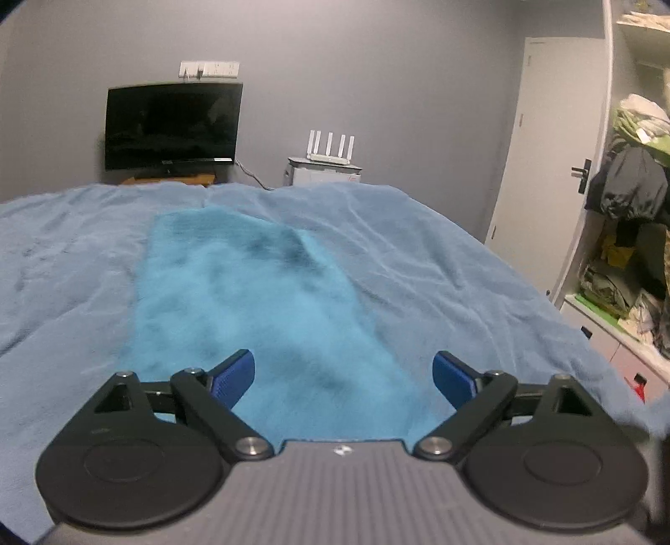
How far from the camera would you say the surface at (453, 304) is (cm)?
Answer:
About 53 cm
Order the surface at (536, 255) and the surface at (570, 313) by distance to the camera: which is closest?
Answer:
The surface at (570, 313)
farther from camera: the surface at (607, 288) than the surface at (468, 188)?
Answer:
No
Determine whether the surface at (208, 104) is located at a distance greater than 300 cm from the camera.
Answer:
No
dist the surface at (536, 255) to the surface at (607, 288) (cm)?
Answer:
About 85 cm
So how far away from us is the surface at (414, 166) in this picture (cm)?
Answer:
About 204 cm
